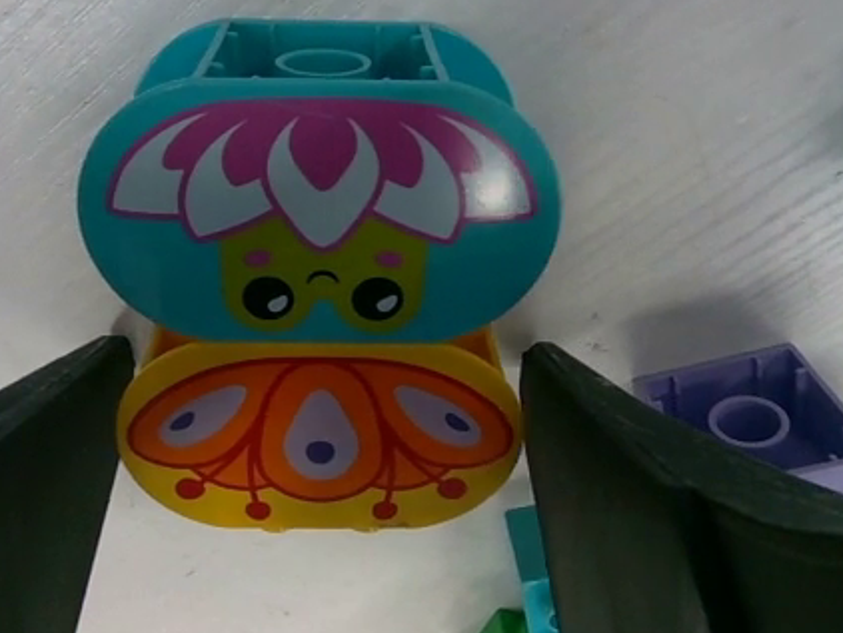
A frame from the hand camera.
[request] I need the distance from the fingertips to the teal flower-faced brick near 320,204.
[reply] 58 millimetres.
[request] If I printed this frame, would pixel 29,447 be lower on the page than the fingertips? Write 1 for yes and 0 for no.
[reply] 1.
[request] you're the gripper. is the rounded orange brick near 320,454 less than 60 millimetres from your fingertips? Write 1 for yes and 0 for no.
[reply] 1
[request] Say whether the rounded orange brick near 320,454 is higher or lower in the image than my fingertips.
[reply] Lower.
